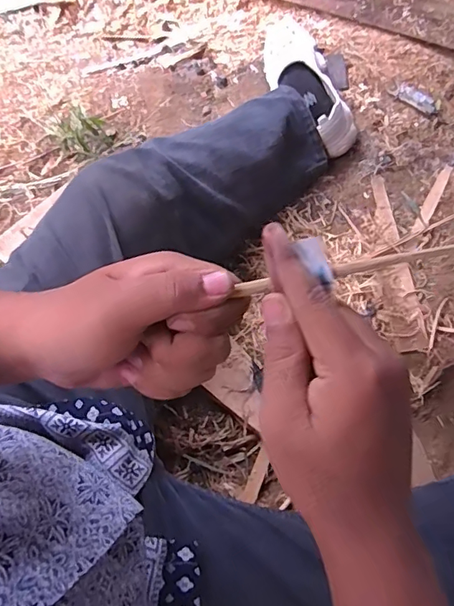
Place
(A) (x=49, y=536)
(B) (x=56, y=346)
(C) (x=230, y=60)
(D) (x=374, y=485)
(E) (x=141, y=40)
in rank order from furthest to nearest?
(E) (x=141, y=40)
(C) (x=230, y=60)
(A) (x=49, y=536)
(B) (x=56, y=346)
(D) (x=374, y=485)

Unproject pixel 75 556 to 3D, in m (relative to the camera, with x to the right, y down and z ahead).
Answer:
(-0.098, 0.165, 0.326)

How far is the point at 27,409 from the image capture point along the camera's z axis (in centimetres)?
46.3

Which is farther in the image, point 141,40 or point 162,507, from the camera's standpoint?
point 141,40

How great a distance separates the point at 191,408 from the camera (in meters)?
0.70

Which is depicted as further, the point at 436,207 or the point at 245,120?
the point at 436,207

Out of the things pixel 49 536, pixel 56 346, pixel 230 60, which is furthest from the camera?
pixel 230 60

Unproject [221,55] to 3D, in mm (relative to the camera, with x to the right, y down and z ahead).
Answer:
(-9, -544, 1056)

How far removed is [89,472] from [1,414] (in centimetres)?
12.3

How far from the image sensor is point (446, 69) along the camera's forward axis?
3.043 ft

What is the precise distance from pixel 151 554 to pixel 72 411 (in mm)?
151

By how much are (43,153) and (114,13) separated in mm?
591

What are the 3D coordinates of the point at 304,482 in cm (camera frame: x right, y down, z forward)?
(3.7, 8.4, 22.5)

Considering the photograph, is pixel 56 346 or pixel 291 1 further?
pixel 291 1

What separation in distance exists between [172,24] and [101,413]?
3.548ft

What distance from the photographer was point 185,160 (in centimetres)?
65.3

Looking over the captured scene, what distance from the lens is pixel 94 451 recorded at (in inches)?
18.33

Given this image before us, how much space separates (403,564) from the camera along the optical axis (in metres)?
0.22

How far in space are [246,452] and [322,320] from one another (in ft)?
1.65

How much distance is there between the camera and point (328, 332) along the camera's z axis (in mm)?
226

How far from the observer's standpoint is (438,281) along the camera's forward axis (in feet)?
2.60

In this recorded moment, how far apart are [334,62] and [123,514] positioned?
0.90m

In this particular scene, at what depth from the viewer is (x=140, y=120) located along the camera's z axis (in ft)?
3.20
